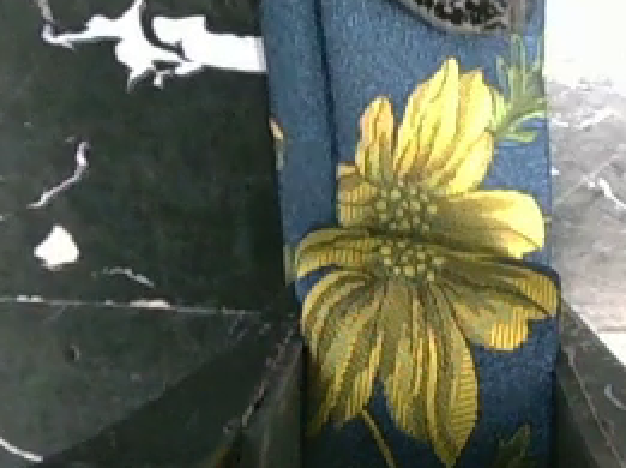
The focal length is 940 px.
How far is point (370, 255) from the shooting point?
0.391 ft

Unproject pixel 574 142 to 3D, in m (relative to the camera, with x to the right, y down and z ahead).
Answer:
(0.043, -0.015, 0.148)

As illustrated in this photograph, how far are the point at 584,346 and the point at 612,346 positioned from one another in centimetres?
4.5

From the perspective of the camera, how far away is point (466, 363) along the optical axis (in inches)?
4.34

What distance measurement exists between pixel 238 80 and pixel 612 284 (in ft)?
0.230

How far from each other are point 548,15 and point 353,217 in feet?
0.160

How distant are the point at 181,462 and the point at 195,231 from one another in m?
0.079

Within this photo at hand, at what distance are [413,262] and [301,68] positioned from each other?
0.033 meters

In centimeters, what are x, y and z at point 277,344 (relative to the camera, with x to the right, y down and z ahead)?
(-0.4, 1.3, 11.7)

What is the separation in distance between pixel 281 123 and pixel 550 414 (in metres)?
0.055

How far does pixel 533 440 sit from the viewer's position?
113mm

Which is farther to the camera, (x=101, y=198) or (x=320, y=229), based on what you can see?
(x=101, y=198)

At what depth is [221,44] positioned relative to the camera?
0.150 meters

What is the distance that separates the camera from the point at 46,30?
0.152 meters

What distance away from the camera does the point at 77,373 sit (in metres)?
0.164

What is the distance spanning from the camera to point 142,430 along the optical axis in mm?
90

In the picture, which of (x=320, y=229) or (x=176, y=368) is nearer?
(x=320, y=229)

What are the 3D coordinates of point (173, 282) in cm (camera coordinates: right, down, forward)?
(-2.2, 0.8, 15.9)

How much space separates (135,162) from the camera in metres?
0.155

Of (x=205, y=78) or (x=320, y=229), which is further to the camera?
(x=205, y=78)

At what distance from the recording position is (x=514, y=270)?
0.378ft
